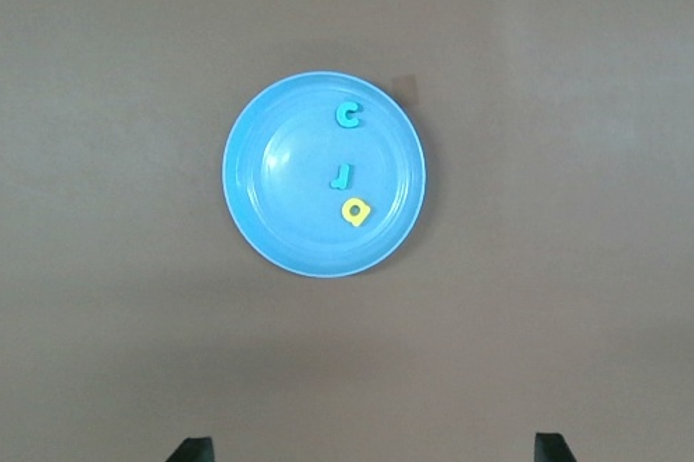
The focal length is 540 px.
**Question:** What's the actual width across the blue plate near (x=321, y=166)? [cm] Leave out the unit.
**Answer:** 19.8

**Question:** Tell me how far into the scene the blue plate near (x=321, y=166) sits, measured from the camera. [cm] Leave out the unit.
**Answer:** 54.2

